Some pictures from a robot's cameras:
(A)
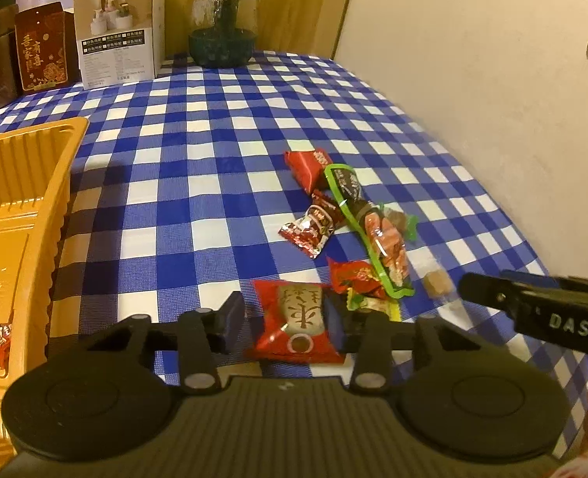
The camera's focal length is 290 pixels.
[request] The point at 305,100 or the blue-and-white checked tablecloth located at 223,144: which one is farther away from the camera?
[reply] The point at 305,100.
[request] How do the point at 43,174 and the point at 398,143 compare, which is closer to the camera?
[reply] The point at 43,174.
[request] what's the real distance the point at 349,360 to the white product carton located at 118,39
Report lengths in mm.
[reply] Around 497 millimeters.
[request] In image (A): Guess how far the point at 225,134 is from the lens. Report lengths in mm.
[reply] Around 296 millimeters.
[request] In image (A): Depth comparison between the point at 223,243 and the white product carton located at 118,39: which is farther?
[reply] The white product carton located at 118,39.
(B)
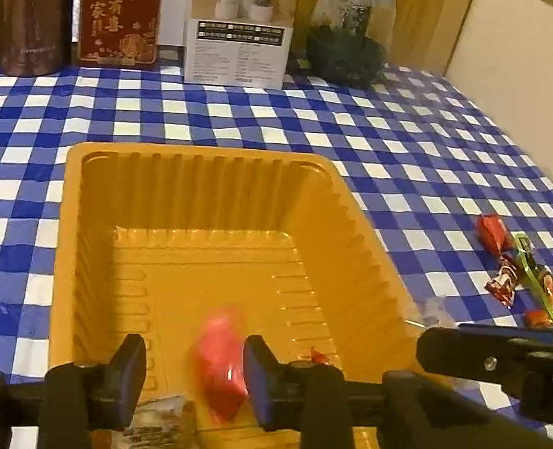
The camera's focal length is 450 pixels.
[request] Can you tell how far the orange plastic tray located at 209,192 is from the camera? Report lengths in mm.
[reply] Around 351 millimeters.
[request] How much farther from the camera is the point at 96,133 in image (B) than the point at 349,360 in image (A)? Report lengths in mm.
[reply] 269 millimeters.
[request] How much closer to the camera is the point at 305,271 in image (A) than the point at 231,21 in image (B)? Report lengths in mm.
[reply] 314 millimeters.
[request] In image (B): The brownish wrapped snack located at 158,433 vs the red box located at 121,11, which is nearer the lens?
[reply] The brownish wrapped snack.
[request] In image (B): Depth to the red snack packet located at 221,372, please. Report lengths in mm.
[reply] Around 252 millimeters.
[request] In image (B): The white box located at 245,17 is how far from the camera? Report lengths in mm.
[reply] Around 514 millimeters.
